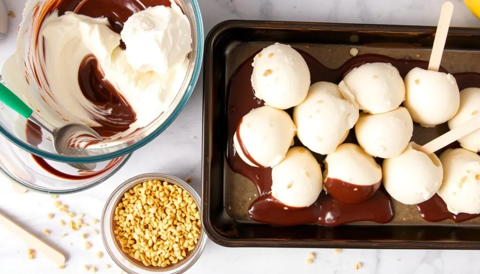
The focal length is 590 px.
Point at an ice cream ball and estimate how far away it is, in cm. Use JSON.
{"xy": [324, 118], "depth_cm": 43.8}
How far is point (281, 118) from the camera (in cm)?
44.8
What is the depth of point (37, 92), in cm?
44.4
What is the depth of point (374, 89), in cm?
44.1
